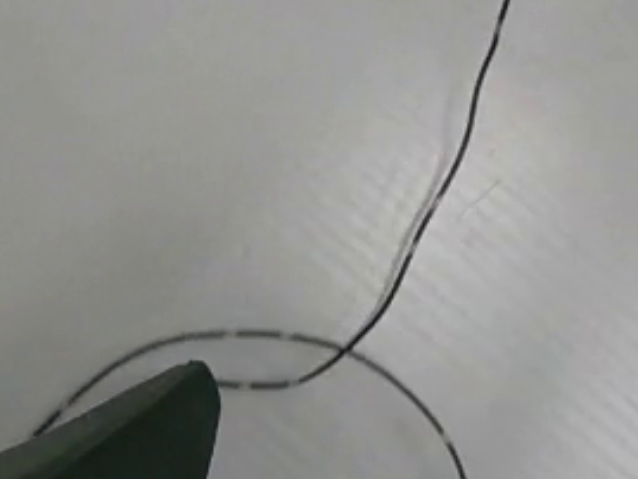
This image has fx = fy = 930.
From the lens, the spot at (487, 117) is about 26cm away.
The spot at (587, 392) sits 25cm from the camera.
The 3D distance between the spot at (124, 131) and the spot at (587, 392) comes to 14cm.
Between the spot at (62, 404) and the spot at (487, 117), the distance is 13cm.
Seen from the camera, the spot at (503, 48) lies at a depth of 26cm.
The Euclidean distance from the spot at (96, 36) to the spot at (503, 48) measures 11cm.
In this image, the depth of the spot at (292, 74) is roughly 26cm.
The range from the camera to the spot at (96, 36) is 26cm.
